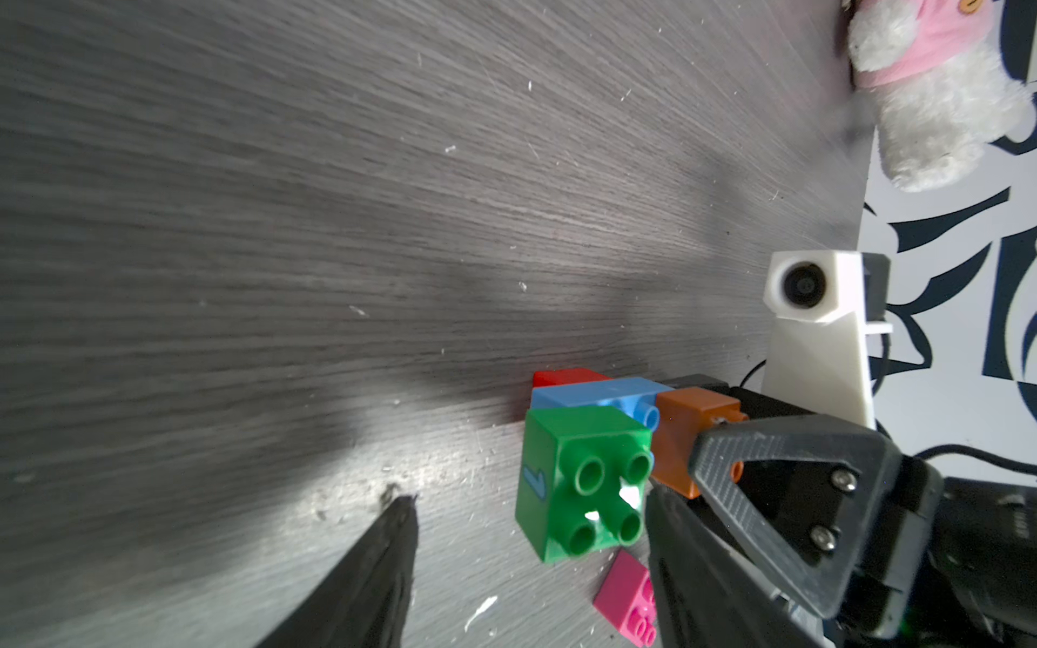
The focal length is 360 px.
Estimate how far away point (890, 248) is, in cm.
52.0
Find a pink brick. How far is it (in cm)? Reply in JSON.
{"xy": [624, 601], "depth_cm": 18.8}
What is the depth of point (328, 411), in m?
0.10
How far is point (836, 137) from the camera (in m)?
0.39
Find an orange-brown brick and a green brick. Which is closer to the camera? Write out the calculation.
Orange-brown brick: pixel (707, 410), depth ≈ 13.0 cm
Green brick: pixel (585, 446), depth ≈ 9.3 cm
Depths: 9.3 < 13.0
Closer to the camera: green brick
